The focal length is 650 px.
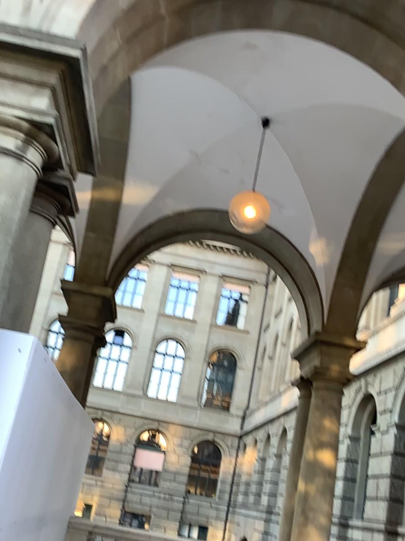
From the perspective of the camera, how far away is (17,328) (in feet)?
12.3

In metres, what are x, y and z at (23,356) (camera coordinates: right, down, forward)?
(-0.94, 0.45, 3.43)

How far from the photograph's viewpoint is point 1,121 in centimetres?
332

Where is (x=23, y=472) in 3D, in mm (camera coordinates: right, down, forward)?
(-1086, 1228, 3925)

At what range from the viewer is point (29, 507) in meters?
4.45

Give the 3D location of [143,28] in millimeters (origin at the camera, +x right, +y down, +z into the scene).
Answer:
(-388, -1581, 4363)

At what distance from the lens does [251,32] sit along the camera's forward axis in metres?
4.88

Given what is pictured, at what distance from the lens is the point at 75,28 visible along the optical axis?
357 cm

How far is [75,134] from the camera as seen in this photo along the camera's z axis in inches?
151

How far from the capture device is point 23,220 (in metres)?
3.73

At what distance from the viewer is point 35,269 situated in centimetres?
390

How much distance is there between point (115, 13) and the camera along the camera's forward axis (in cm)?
388
